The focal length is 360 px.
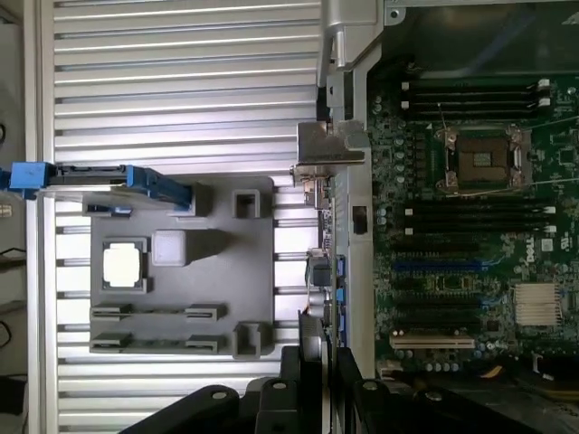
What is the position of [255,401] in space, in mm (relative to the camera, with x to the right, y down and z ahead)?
(-9, 47, 92)

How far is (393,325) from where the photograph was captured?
0.39 metres

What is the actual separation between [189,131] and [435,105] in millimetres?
283

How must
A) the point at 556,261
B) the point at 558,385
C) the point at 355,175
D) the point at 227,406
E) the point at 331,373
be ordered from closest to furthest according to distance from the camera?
the point at 227,406
the point at 331,373
the point at 355,175
the point at 558,385
the point at 556,261

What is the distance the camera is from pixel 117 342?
388 millimetres

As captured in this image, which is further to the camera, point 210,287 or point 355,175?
point 210,287

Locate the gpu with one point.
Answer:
(329, 146)

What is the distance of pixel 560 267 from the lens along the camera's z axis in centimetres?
38.0

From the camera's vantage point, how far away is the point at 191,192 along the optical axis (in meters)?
0.38

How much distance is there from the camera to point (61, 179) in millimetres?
268

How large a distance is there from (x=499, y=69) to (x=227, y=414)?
1.420 feet

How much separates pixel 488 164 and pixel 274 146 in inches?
9.36

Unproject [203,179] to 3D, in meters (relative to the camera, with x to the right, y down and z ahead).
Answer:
(-0.100, -0.049, 0.415)

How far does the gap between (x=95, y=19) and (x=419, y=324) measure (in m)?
0.53

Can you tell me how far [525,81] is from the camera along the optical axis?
387 millimetres

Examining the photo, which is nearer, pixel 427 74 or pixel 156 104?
pixel 427 74

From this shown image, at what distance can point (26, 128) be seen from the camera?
444 mm

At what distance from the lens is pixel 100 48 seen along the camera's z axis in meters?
0.43
